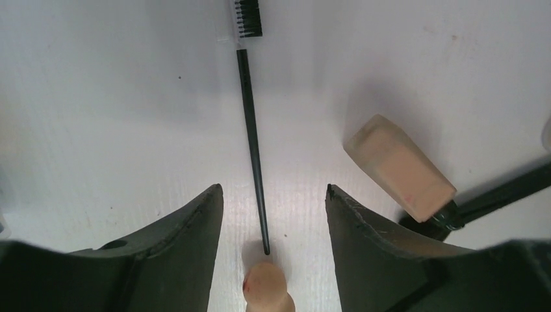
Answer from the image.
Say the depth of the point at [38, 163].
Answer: The camera is separated from the point at [38, 163] by 16.8 cm.
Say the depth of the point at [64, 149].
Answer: The camera is separated from the point at [64, 149] by 16.6 cm.
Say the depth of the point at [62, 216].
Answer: The camera is separated from the point at [62, 216] by 18.4 cm.
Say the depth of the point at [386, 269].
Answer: The camera is separated from the point at [386, 269] by 6.6 cm.
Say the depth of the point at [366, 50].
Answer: The camera is separated from the point at [366, 50] by 16.2 cm.
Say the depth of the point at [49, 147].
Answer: The camera is separated from the point at [49, 147] by 16.4 cm.
